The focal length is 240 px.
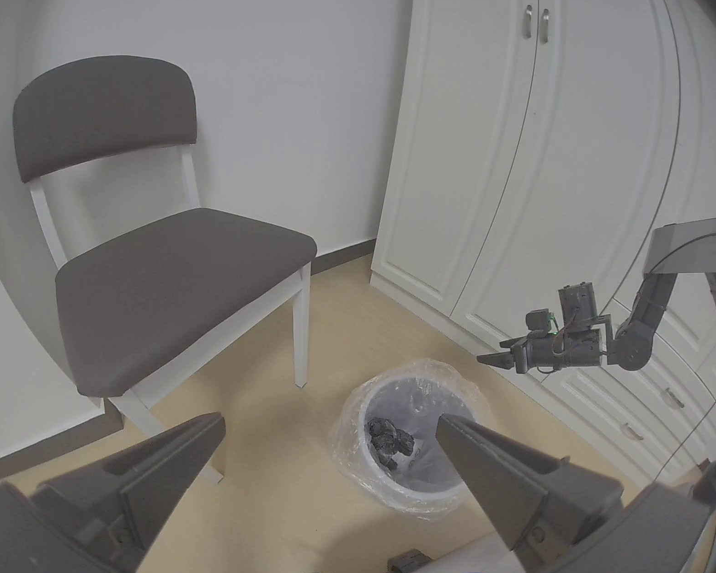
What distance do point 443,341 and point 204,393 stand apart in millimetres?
837

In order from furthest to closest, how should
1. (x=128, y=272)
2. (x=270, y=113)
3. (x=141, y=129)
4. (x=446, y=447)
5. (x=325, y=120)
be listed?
(x=325, y=120) → (x=270, y=113) → (x=141, y=129) → (x=128, y=272) → (x=446, y=447)

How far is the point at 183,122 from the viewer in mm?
373

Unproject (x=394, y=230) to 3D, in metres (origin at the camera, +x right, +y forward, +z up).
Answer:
(0.143, 0.911, 0.217)

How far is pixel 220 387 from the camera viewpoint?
0.57m

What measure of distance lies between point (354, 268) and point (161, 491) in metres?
1.20

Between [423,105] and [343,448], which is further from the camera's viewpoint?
[423,105]

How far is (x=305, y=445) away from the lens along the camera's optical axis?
0.49 metres

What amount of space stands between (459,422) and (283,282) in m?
0.34

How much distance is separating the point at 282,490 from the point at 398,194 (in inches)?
37.40

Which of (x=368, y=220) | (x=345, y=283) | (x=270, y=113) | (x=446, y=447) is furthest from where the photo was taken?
(x=368, y=220)

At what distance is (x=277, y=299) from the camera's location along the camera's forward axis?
37.3cm

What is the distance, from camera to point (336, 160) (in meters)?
0.89

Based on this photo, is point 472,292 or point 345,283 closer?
point 472,292

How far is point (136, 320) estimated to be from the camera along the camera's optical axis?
0.604 feet

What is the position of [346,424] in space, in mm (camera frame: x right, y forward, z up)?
(-14, 353, -226)

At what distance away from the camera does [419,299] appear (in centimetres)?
93.7

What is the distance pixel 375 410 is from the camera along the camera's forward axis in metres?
0.39

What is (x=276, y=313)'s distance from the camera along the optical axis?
0.86 meters

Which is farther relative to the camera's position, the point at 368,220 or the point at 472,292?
the point at 368,220

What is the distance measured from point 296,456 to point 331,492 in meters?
0.12

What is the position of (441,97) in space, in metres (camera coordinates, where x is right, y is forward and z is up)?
(0.269, 0.603, 0.575)

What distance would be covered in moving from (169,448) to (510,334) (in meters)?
0.88
